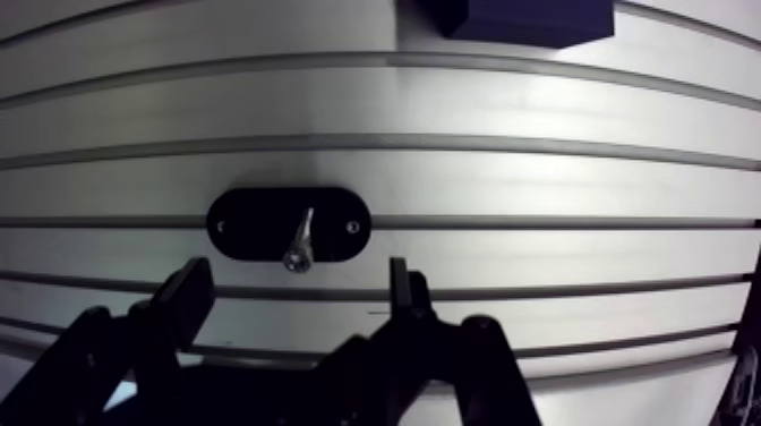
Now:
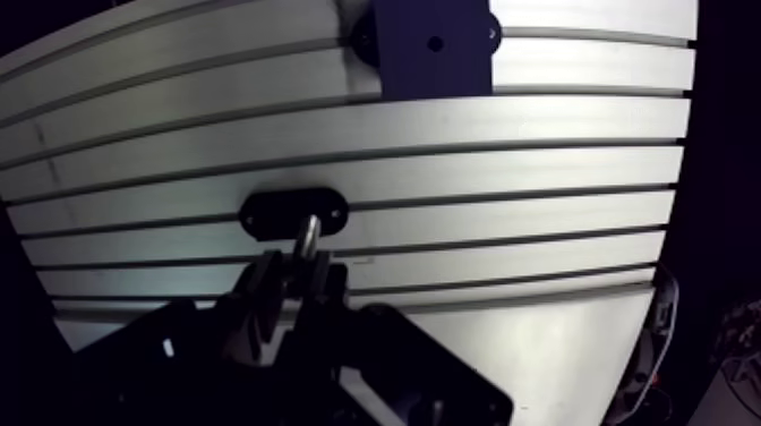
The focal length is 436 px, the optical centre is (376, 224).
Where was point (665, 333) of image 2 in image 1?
[741, 413]
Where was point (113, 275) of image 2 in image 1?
[32, 293]
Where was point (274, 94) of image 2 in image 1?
[289, 40]
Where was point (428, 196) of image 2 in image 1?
[487, 214]
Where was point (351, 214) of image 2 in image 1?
[374, 233]
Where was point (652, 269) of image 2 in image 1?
[733, 333]
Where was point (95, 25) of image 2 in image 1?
out of view
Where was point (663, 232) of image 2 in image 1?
[748, 285]
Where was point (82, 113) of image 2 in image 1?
[35, 55]
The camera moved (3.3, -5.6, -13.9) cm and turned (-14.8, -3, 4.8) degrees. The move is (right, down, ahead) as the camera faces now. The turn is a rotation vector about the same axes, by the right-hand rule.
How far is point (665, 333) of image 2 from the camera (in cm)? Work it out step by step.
In image 1: (741, 413)
Lens distortion: too large to triangulate
Depth: about 44.4 cm
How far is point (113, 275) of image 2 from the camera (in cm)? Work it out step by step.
In image 1: (32, 293)
Lens distortion: too large to triangulate
Depth: about 45.6 cm
